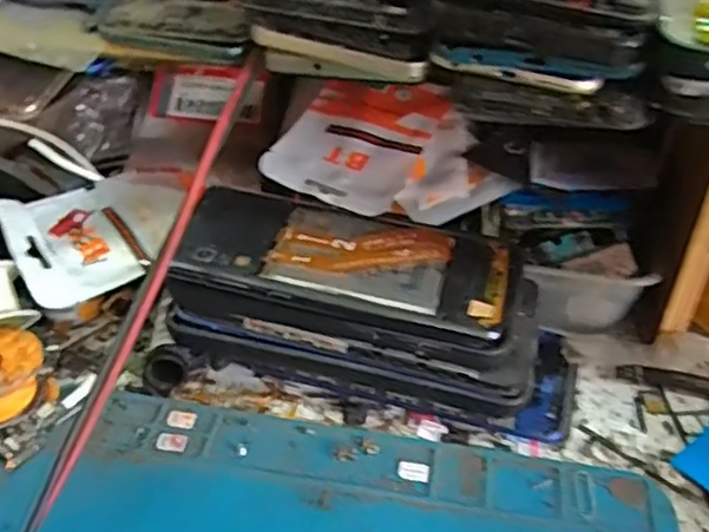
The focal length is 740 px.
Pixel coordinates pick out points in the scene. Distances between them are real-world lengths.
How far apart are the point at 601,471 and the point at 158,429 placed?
7.99 inches

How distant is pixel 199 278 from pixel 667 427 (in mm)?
230

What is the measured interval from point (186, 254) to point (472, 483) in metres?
0.162

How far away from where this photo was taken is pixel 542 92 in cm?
28.7

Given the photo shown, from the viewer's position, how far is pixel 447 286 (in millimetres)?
332

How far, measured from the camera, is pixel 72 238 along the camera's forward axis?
1.269 ft

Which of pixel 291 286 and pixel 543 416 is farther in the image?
pixel 543 416

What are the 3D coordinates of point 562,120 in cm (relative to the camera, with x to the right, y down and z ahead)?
(7.8, -5.4, 28.3)

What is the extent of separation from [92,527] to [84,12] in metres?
0.240

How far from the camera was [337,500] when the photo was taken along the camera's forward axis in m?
0.318

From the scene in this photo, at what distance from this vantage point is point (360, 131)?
1.382ft

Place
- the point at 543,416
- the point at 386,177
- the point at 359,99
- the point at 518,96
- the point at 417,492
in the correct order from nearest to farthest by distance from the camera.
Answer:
the point at 518,96 < the point at 417,492 < the point at 543,416 < the point at 386,177 < the point at 359,99

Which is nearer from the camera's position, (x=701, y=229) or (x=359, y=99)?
(x=701, y=229)

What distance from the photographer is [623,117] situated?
0.919ft

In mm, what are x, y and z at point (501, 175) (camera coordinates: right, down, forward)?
(78, -48, 400)

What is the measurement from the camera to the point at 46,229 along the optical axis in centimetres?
39.1

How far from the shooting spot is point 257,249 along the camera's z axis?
34.2 cm

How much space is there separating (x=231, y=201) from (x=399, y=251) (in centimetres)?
9.2

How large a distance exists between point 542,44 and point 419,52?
5.3cm

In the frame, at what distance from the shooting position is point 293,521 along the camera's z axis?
0.310 metres

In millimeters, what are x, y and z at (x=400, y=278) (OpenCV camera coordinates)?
(20, 6, 333)

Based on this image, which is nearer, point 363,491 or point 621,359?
point 363,491

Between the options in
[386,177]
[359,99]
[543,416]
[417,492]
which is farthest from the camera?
[359,99]
